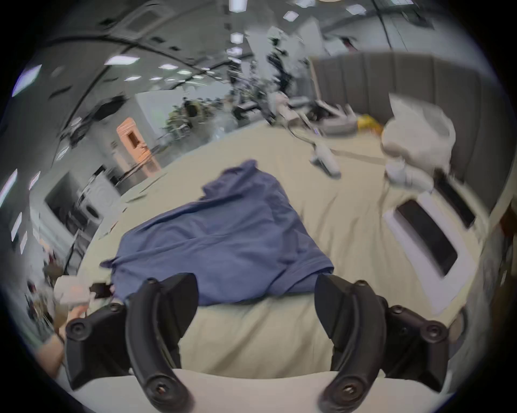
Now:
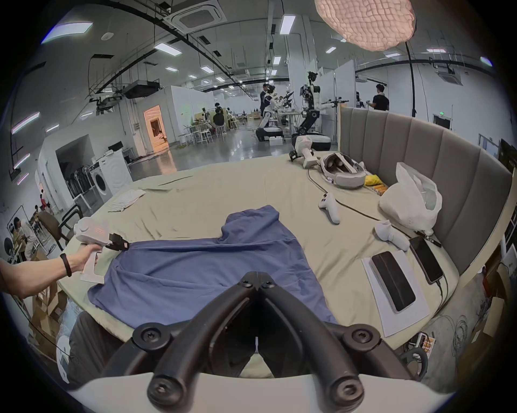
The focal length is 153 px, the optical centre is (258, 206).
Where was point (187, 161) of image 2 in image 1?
[172, 159]
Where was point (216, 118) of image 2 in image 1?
[189, 110]
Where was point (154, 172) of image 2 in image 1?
[141, 180]
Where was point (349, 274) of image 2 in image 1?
[372, 238]
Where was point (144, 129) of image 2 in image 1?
[121, 145]
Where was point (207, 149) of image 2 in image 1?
[189, 142]
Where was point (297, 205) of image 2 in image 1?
[284, 166]
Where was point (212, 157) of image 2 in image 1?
[195, 147]
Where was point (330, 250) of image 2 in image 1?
[338, 210]
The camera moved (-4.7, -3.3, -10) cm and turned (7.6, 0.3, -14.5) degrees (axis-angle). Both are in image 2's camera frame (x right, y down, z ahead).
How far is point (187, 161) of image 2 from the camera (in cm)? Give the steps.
Match in image 1: (172, 159)
Lens distortion: too large to triangulate
Estimated depth ≈ 342.7 cm
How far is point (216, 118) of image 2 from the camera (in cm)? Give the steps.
Match in image 1: (189, 110)
Lens distortion: too large to triangulate
Estimated depth ≈ 547.8 cm
